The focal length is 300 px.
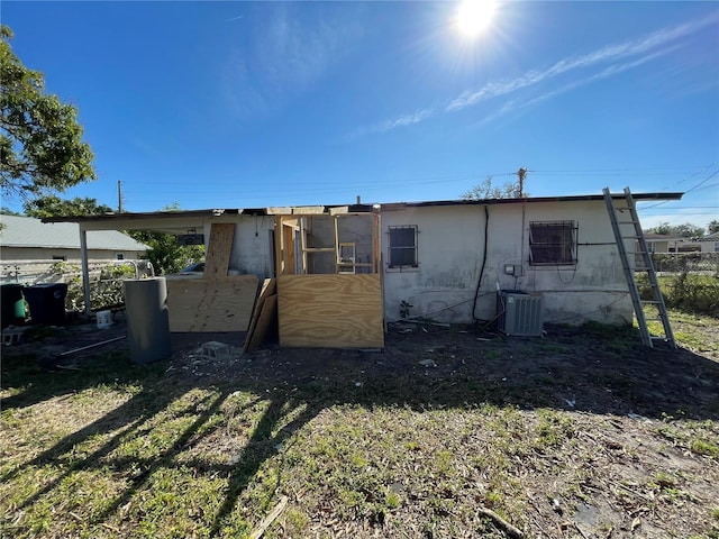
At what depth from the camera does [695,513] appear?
1.90 metres

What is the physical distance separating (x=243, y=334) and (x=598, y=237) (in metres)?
7.96

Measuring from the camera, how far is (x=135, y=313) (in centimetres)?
453

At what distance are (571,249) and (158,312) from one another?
8182 millimetres

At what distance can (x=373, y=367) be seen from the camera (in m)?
4.37

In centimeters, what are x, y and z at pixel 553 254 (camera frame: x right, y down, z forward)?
(439, -34, 682)

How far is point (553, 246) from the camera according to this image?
681 centimetres

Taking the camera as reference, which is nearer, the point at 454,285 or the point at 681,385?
the point at 681,385

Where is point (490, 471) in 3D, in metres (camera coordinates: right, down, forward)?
(1.01, 1.55, 2.32)

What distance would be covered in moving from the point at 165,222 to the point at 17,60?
11.4 feet

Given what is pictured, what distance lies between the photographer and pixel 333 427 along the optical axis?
2.92 m

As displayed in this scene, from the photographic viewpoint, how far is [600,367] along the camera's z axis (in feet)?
14.0

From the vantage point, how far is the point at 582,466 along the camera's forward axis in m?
2.37

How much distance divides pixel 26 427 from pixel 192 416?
1569 mm

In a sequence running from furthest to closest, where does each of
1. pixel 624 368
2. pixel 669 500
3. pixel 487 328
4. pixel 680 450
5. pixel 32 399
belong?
1. pixel 487 328
2. pixel 624 368
3. pixel 32 399
4. pixel 680 450
5. pixel 669 500

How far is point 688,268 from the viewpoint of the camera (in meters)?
8.39

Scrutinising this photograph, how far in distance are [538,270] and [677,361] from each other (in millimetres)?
2779

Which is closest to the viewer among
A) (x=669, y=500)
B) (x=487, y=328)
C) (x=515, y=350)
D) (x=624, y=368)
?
(x=669, y=500)

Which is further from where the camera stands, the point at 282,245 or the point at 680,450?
the point at 282,245

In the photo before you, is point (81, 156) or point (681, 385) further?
point (81, 156)

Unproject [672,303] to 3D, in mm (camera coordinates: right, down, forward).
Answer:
(8530, 934, 8211)

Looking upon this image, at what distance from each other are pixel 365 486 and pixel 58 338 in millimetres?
7389

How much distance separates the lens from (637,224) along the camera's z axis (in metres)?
5.91
